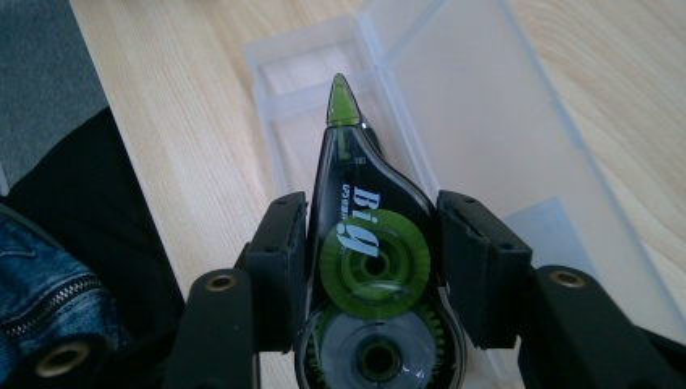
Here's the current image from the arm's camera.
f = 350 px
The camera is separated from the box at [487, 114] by 20.9 cm.
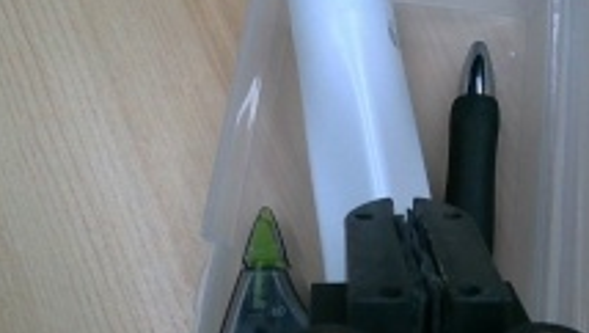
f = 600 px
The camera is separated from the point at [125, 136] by 15.7 cm.
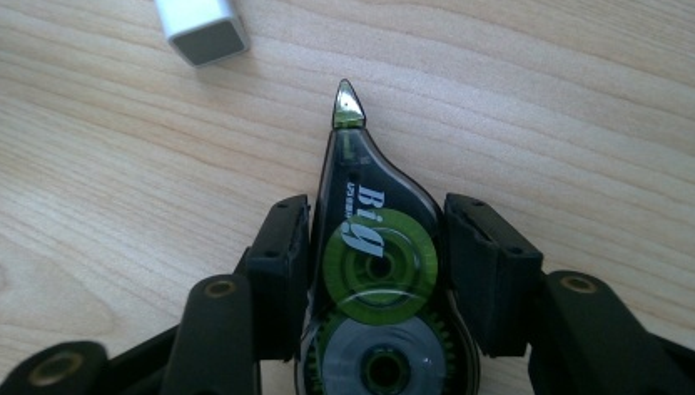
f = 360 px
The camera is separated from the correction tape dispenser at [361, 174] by 8.4 cm.
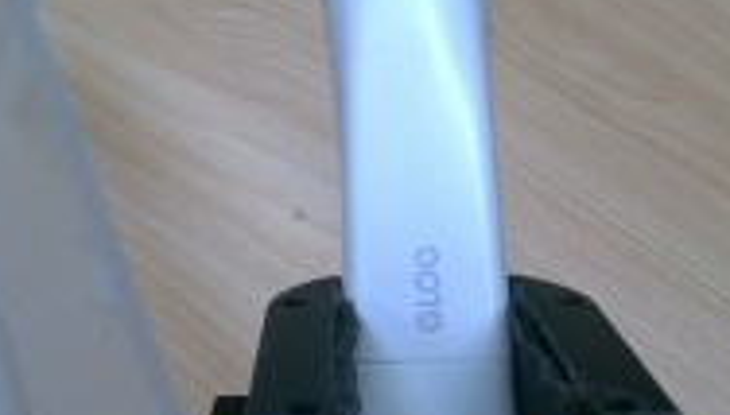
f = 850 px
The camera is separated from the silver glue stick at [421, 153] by 10.7 cm.
